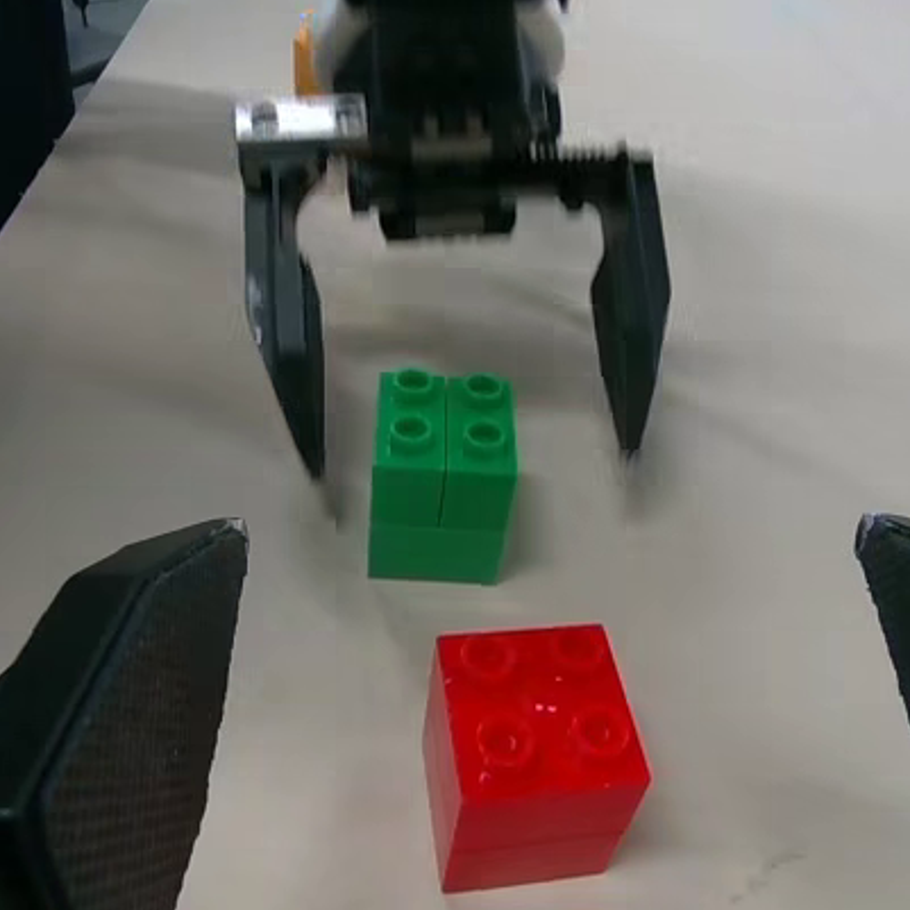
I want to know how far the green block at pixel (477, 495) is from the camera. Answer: 19.6 cm
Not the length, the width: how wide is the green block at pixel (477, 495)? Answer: 1.5 cm
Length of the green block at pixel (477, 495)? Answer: 3.7 cm
